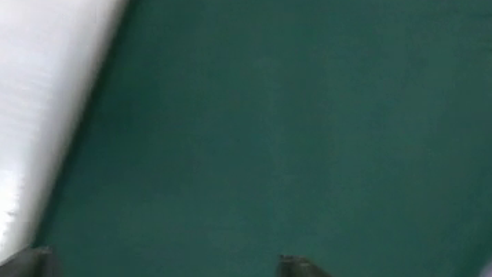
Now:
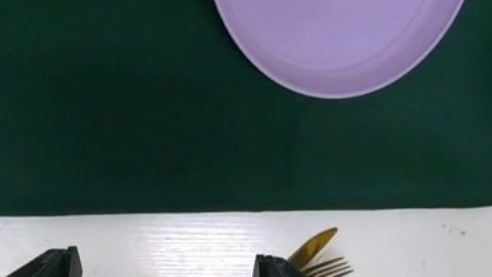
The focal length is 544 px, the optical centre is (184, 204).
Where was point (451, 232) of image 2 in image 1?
out of view
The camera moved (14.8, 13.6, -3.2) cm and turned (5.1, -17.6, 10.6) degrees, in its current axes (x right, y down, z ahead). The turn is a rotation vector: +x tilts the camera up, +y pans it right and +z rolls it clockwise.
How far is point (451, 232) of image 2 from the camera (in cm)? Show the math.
In image 1: out of view, so can't triangulate
Estimated depth ≈ 48.2 cm
